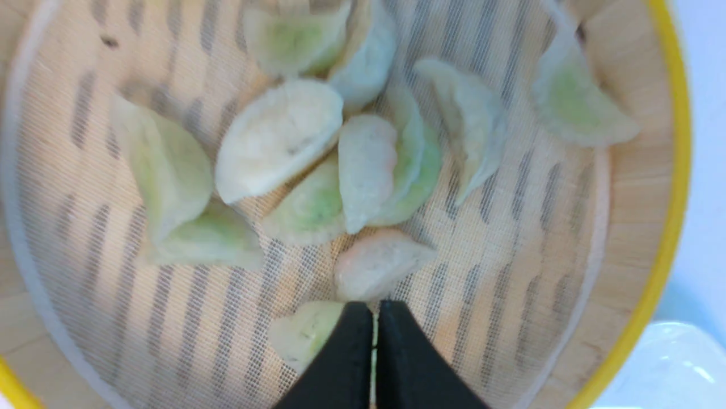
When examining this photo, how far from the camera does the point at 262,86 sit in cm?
21.4

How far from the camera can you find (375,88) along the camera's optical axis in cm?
20.4

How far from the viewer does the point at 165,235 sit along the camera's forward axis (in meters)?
0.204

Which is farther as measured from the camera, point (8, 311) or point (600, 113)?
point (600, 113)

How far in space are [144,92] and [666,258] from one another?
8.60 inches

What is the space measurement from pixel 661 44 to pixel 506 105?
0.062 m

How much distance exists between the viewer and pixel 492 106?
0.212m

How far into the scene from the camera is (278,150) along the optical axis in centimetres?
20.1

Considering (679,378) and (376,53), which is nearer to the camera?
(376,53)

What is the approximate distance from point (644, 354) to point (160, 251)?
0.236 meters

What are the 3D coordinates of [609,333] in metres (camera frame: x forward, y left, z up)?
(0.208, -0.099, -0.050)

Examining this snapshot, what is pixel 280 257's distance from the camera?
0.218m

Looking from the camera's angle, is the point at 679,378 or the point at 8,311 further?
the point at 679,378

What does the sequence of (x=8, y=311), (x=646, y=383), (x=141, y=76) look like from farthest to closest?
1. (x=646, y=383)
2. (x=141, y=76)
3. (x=8, y=311)

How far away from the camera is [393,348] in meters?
0.092

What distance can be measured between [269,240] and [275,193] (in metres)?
0.022

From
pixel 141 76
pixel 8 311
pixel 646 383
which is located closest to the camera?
pixel 8 311

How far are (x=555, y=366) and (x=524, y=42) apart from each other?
5.60 inches

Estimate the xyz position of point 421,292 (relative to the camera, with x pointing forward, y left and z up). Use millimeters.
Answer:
(225, -25, -36)

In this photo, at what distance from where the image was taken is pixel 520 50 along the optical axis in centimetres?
22.5

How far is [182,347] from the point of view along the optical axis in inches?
8.46

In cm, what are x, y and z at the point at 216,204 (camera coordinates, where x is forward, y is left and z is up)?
(20.8, 6.0, 0.2)

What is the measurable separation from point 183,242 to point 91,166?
0.051m
